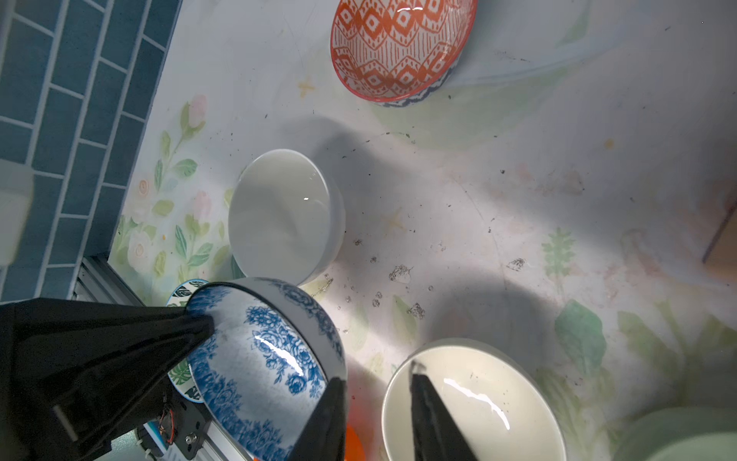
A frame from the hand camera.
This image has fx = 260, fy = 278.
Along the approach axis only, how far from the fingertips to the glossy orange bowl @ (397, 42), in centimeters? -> about 24.0 centimeters
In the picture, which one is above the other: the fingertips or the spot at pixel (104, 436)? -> the fingertips
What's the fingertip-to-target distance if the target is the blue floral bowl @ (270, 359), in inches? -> about 4.9 inches
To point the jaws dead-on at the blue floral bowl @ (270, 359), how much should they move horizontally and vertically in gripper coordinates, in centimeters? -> 7.5 centimeters left / 7.1 centimeters down
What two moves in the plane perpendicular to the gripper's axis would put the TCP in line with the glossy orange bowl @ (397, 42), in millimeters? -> 24 millimeters right / 134 millimeters up
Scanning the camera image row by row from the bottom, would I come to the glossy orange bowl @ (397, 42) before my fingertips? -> no
